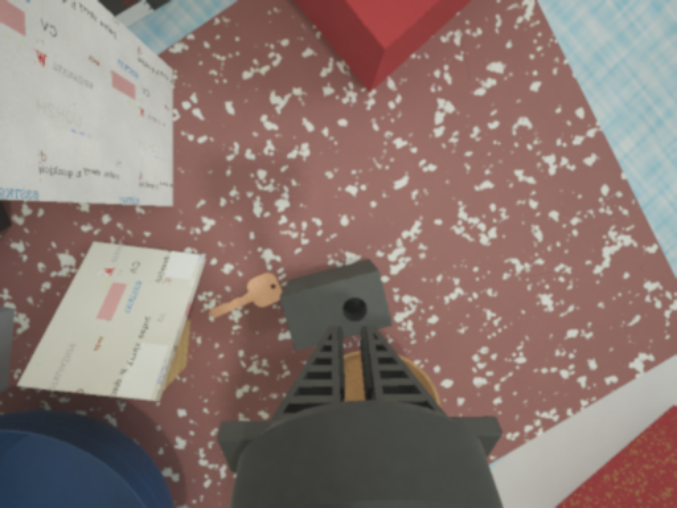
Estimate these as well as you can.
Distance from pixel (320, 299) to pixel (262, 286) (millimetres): 63 mm
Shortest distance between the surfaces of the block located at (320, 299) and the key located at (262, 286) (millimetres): 6 mm
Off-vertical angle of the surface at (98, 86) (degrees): 0 degrees
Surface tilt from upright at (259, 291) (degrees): 90 degrees
